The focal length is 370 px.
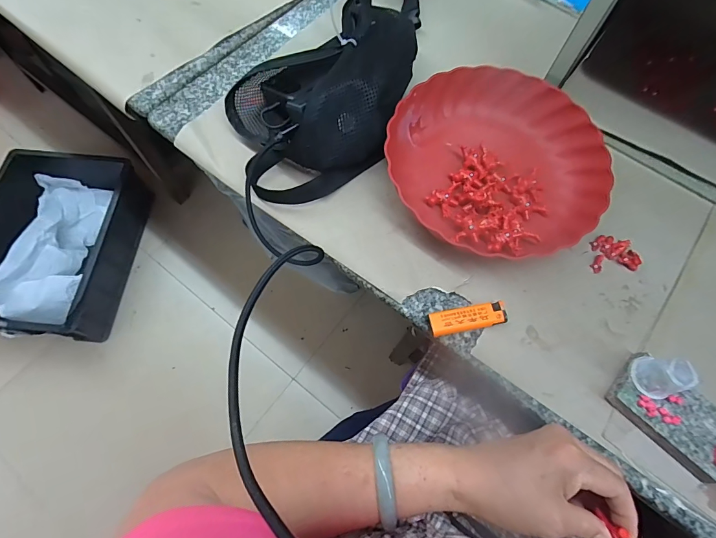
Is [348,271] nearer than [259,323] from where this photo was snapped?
Yes

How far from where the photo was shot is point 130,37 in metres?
0.53

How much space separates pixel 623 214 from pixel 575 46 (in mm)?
238

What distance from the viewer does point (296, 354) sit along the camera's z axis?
3.675 feet

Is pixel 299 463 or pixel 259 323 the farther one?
pixel 259 323

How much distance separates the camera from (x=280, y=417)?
3.422 ft

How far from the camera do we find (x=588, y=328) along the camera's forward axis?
15.57 inches

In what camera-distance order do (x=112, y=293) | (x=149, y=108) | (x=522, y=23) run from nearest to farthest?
(x=149, y=108) < (x=522, y=23) < (x=112, y=293)

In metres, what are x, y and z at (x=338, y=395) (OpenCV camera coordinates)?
(-0.056, 0.361, 1.065)

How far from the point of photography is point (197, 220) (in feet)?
4.25

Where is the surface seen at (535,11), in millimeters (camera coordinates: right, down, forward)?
(275, -398, 579)

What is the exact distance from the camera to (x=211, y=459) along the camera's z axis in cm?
28.5

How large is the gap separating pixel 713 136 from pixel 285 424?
3.504 feet

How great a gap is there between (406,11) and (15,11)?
0.56 metres

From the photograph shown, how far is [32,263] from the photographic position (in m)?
1.06

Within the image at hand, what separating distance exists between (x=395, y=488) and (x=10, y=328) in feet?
3.67

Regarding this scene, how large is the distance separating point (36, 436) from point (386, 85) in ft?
4.04

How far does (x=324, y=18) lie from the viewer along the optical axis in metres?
0.56

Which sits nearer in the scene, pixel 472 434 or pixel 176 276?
pixel 472 434

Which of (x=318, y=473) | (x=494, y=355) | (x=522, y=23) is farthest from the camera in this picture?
(x=522, y=23)

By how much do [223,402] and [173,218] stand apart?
2.133 feet

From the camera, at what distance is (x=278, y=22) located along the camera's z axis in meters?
0.56

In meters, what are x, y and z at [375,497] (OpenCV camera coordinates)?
(0.013, 0.167, 0.274)
